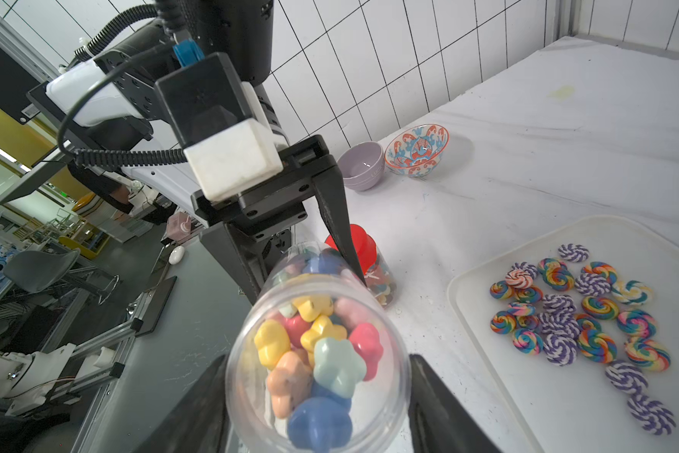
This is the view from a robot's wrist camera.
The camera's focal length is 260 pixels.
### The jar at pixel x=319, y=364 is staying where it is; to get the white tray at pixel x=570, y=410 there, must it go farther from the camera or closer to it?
Closer.

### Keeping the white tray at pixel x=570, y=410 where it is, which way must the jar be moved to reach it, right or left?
Right.

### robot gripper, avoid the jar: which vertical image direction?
Down.

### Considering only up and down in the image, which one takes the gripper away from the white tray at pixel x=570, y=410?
Up.

